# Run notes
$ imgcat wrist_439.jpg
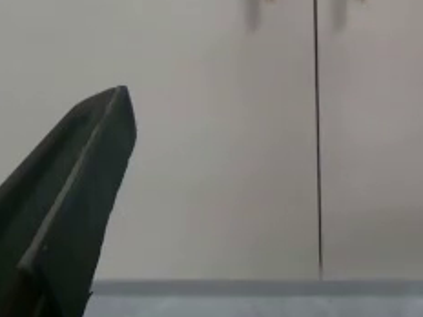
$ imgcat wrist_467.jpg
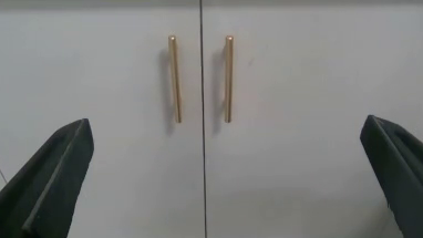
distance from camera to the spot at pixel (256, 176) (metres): 0.715
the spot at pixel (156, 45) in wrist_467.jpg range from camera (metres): 0.547
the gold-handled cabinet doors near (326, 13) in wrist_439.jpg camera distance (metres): 0.556
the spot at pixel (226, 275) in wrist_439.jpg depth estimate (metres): 0.851
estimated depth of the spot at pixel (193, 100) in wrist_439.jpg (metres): 0.650
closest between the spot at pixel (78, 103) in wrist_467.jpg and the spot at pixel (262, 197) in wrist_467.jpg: spot at pixel (78, 103) in wrist_467.jpg
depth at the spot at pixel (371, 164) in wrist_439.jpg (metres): 0.682
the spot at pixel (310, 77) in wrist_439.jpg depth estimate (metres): 0.609
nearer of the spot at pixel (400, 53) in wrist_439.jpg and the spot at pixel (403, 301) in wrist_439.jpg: spot at pixel (400, 53) in wrist_439.jpg
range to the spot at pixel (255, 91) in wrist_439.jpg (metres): 0.631
